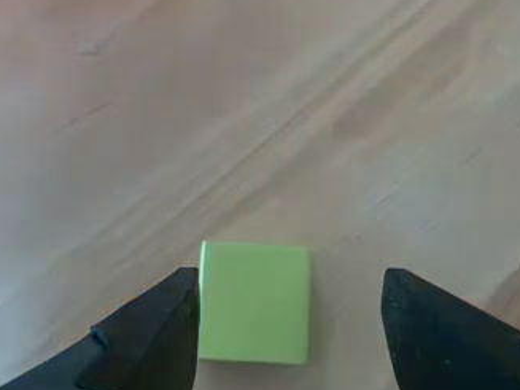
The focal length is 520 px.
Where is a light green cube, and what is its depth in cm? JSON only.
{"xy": [253, 301], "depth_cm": 14.8}
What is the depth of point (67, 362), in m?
0.065
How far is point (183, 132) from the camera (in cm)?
15.7
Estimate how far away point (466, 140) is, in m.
0.163
